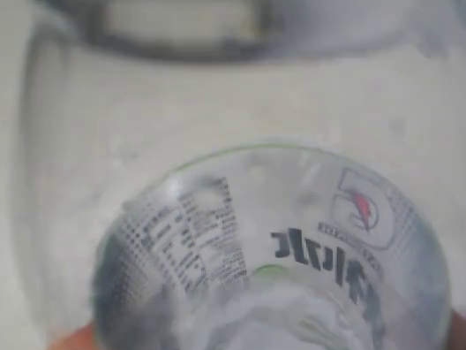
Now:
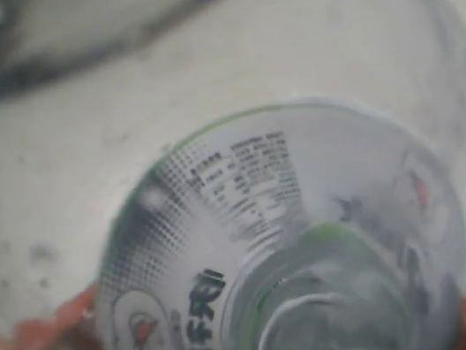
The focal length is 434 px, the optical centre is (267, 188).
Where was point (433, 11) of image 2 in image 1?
[356, 89]
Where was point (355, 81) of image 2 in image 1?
[297, 135]
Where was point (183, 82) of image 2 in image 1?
[162, 123]
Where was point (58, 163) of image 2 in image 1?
[52, 180]
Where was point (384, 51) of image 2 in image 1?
[319, 115]
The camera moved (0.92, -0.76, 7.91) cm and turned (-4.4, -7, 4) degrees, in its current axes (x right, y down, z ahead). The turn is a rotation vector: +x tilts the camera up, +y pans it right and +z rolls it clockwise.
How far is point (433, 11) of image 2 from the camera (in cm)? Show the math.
Same point in image 1: (356, 89)
Lens distortion: small
Corrected for the turn = (356, 89) rotated by (4.4, 7, -4) degrees = (407, 41)
Shift in y = 41 - 11 = 30 px
Pixels from centre = 41 - 188 = -147 px
Depth = (focal length * move down - pixels from centre * move ahead) / shift = (434 * (-0.76) - (-147) * 7.91) / 30 = (-329.84 - (-1162.77)) / 30 = 832.93 / 30 = 27.8 cm
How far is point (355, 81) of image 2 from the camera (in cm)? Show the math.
Same point in image 1: (297, 135)
Lens distortion: small
Corrected for the turn = (297, 135) rotated by (4.4, 7, -4) degrees = (347, 96)
Shift in y = 96 - 81 = 15 px
Pixels from centre = 96 - 188 = -92 px
Depth = (focal length * move down - pixels from centre * move ahead) / shift = (434 * (-0.76) - (-92) * 7.91) / 15 = (-329.84 - (-727.72)) / 15 = 397.88 / 15 = 26.5 cm
